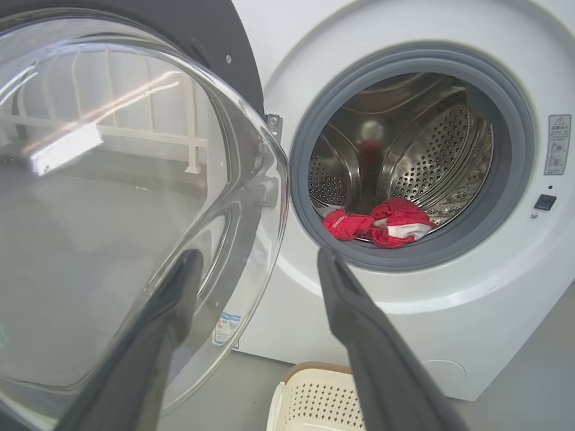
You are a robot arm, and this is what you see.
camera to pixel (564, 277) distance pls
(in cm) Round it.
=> 47
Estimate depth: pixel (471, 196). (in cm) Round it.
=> 51
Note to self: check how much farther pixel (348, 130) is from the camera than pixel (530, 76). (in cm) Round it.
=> 39
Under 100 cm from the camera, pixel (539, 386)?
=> Yep
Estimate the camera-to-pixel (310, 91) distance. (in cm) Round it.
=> 41
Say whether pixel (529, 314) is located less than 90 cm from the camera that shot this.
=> Yep
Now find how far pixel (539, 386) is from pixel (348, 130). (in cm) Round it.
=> 73
